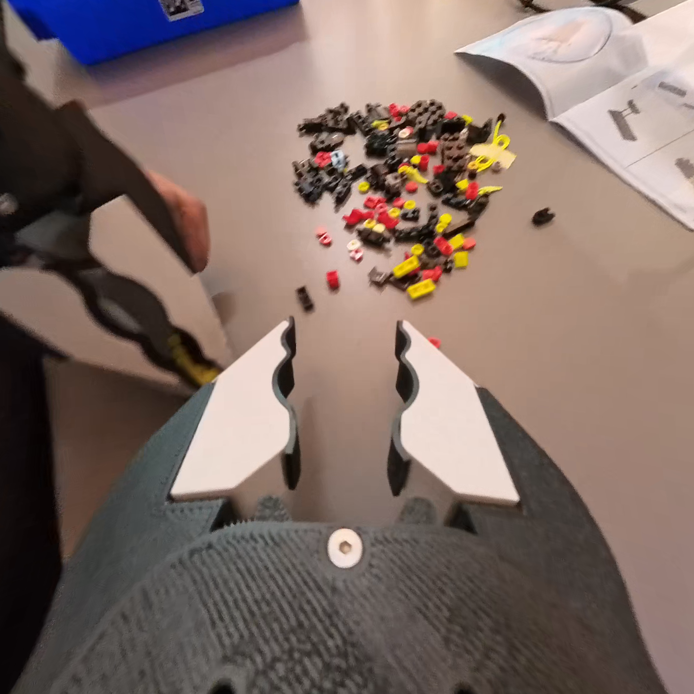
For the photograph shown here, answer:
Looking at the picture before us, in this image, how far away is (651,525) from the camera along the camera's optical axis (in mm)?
142

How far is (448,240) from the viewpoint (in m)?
0.206

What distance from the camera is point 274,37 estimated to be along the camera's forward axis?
0.323 m

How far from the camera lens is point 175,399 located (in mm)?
185

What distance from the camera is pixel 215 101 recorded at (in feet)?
0.953

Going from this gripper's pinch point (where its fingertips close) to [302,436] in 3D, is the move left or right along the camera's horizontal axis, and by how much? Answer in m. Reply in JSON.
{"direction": "left", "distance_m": 0.026}

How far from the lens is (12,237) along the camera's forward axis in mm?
115

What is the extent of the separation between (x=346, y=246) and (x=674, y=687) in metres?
0.273

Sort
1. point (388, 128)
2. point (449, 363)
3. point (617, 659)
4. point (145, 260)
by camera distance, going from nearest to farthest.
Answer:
point (617, 659)
point (449, 363)
point (145, 260)
point (388, 128)

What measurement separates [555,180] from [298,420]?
0.847ft

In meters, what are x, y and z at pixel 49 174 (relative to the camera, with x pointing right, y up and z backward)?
(-0.111, 0.065, -0.109)

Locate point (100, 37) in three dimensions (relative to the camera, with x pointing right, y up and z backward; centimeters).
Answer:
(-26.7, 33.6, -31.6)

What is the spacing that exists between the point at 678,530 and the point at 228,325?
10.60 inches

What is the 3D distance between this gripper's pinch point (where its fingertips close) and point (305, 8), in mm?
427

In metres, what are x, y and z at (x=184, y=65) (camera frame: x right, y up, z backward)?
(-0.176, 0.306, -0.317)

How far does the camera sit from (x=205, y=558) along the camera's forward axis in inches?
1.91

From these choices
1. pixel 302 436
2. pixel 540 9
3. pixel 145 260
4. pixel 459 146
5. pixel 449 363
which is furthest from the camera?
pixel 540 9

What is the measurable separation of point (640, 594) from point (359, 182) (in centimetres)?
29.6

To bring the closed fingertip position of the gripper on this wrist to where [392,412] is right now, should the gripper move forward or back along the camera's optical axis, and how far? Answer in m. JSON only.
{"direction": "forward", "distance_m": 0.019}

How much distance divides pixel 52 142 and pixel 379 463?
0.196m

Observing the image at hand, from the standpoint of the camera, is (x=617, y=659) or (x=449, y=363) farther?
(x=449, y=363)

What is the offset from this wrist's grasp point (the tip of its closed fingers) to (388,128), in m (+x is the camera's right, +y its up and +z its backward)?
(0.035, 0.170, -0.094)

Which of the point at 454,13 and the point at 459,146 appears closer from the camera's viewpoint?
the point at 459,146

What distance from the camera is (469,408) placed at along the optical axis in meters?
0.083

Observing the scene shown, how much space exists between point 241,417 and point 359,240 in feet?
0.567

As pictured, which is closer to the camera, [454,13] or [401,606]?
[401,606]

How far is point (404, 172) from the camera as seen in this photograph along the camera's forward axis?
227 mm
